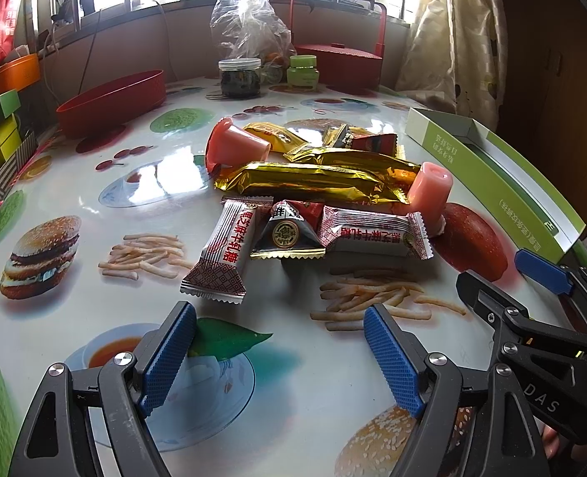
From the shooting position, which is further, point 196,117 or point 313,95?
point 313,95

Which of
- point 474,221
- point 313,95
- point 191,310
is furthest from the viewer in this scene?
point 313,95

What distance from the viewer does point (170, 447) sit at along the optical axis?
70mm

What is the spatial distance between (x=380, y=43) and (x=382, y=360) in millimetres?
672

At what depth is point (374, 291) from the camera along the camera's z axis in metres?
0.133

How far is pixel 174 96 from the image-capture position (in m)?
0.384

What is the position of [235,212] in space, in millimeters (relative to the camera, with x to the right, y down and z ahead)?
(-33, -15, 142)

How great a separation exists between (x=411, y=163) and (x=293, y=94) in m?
0.276

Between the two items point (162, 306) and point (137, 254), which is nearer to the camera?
point (162, 306)

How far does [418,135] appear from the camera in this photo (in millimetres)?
266

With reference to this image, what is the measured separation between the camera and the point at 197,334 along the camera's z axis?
11.0 cm

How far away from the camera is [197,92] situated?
0.388 meters

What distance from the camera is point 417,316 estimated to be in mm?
123

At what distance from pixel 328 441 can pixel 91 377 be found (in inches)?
3.65

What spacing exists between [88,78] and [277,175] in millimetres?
632

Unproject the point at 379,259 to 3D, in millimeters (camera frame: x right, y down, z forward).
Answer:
(52, 12, 149)

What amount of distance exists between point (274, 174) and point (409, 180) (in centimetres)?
10.8

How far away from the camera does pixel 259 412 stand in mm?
88

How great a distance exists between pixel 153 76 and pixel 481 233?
470mm

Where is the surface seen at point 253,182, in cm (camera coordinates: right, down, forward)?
(-2.6, -3.7, 16.5)

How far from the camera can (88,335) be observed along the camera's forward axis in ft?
0.320

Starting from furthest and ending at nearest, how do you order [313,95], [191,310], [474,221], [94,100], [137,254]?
[313,95]
[94,100]
[474,221]
[137,254]
[191,310]

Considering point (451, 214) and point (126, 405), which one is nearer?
point (126, 405)
